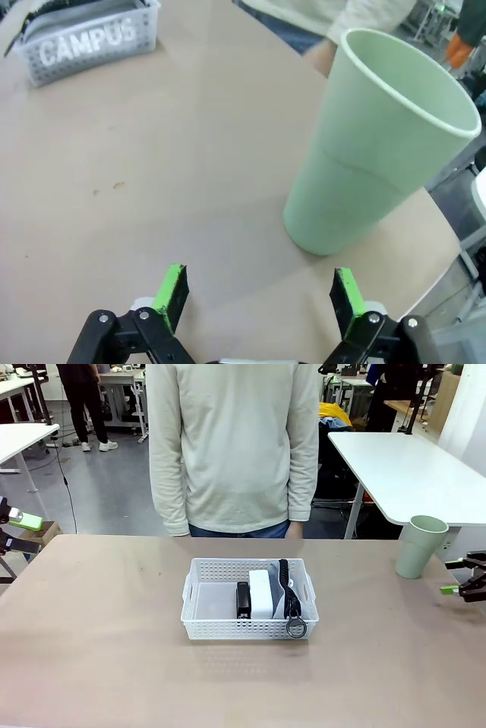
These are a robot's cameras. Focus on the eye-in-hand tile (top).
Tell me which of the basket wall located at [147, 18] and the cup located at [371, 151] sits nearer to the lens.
The cup

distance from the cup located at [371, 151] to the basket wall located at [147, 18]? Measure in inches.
14 in

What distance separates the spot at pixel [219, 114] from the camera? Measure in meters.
0.30 m

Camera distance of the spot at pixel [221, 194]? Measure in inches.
10 in

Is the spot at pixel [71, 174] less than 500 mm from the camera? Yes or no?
Yes

